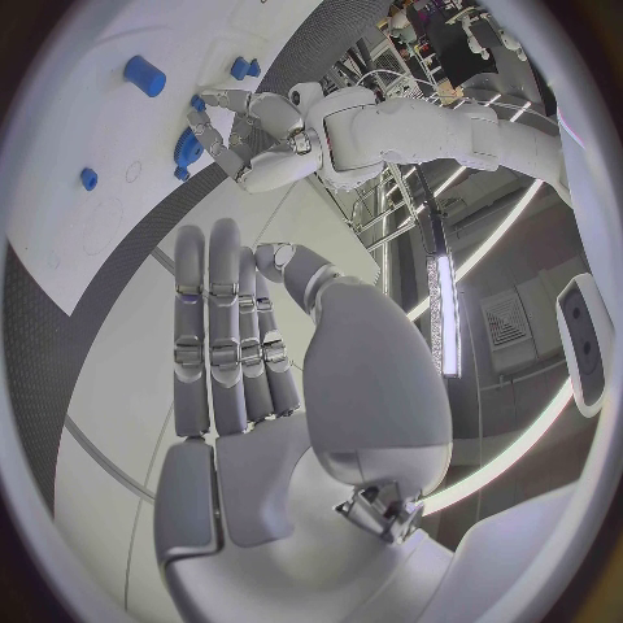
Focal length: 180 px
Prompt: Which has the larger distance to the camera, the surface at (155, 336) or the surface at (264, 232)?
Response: the surface at (264, 232)

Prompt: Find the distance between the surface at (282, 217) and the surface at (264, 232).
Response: ~0.6 feet

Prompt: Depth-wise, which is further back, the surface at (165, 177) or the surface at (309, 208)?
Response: the surface at (309, 208)

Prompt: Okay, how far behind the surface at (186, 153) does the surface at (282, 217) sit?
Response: ~3.9 feet

